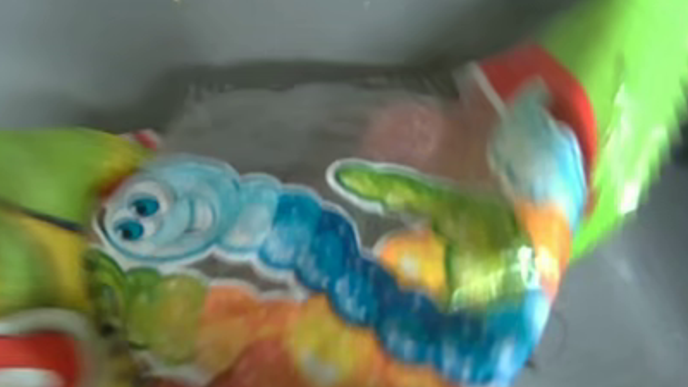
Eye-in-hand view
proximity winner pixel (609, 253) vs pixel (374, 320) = pixel (374, 320)
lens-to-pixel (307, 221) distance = 6.9cm
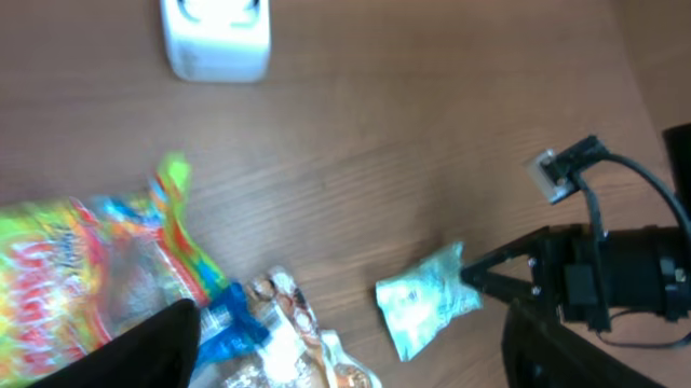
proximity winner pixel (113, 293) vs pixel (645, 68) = pixel (113, 293)
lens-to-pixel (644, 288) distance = 23.1cm
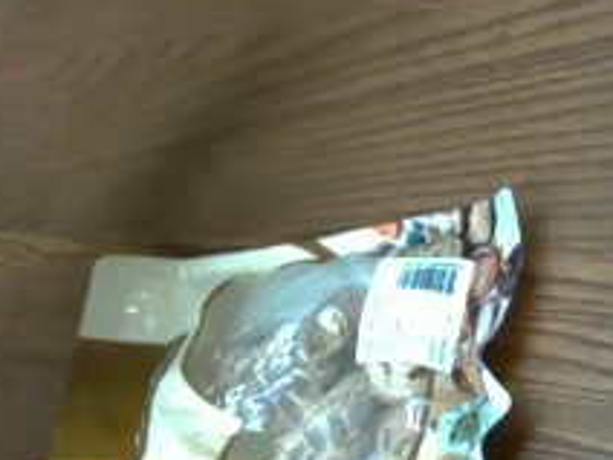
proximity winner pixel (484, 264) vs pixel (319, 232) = pixel (484, 264)
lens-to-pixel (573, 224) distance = 36.4cm
